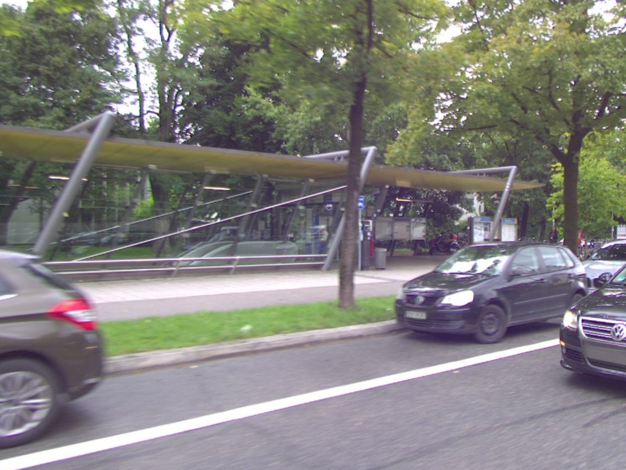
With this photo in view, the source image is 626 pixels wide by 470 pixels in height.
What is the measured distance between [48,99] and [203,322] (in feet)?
88.5

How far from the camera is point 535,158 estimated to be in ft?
133

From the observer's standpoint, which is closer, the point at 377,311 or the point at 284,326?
the point at 284,326

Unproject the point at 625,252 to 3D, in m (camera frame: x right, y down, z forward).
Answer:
(7.34, 0.39, 12.57)

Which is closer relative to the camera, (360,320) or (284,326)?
(284,326)

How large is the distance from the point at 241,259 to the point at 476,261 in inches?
372

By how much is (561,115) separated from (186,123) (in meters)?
32.0

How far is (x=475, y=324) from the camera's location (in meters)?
7.78

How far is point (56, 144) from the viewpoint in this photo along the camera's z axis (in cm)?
1500

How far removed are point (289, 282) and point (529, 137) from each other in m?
7.18

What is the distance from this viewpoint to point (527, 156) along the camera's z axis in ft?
143

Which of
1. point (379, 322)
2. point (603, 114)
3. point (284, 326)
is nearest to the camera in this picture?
point (284, 326)

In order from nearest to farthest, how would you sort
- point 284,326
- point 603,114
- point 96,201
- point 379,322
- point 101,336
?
point 101,336
point 284,326
point 379,322
point 603,114
point 96,201

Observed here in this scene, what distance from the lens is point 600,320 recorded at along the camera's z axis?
5509mm

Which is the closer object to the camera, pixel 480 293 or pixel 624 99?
pixel 480 293

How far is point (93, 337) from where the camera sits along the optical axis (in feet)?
25.6

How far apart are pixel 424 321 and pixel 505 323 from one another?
1.19m

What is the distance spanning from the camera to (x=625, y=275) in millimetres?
6464

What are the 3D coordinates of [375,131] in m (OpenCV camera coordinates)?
(3.10, -4.91, 27.55)

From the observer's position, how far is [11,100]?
30.2 m

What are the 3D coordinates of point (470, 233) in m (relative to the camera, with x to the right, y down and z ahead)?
(6.85, -0.07, 23.75)

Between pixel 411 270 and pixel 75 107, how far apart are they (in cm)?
2058

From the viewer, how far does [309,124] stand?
2509 cm
